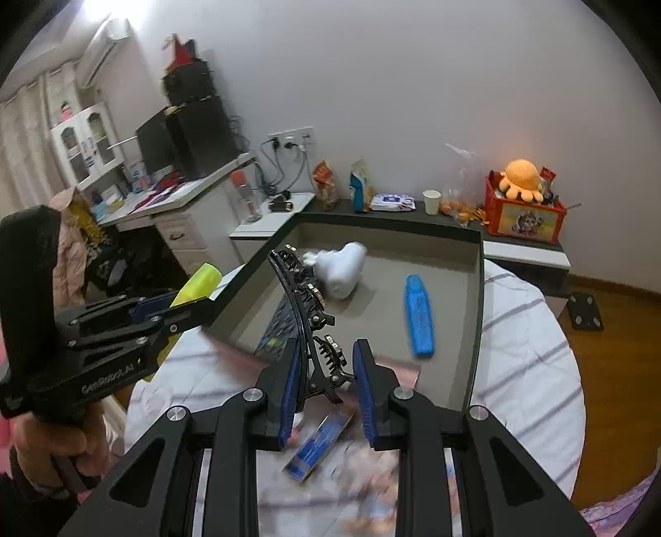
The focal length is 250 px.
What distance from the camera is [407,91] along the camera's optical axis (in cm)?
75.6

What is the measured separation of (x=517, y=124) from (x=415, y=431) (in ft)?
3.793

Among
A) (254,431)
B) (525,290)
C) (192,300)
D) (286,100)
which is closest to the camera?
(254,431)

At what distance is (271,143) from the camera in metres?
1.129

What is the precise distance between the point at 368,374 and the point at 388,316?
20.2cm

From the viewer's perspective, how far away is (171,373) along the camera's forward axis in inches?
11.08

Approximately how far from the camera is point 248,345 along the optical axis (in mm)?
296

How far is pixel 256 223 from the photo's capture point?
115.2cm

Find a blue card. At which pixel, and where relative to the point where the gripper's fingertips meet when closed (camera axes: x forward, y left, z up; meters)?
(318, 446), offset (0.058, 0.007, -0.104)

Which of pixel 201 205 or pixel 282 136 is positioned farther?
pixel 282 136

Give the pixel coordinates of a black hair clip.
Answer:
(308, 314)

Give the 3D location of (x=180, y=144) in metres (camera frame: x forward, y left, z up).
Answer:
(0.897, 0.661, 0.631)

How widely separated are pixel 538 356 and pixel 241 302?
36.5cm

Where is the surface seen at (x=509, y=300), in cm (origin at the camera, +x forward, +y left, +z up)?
(25.4, -22.5, -2.1)

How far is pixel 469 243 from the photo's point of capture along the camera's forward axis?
0.288 m

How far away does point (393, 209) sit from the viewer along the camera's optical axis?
103.7 cm

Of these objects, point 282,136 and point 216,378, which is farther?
point 282,136

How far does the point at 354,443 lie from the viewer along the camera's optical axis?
0.638 ft

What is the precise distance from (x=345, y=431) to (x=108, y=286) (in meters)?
1.772

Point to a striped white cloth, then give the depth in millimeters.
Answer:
[529, 355], 198 millimeters
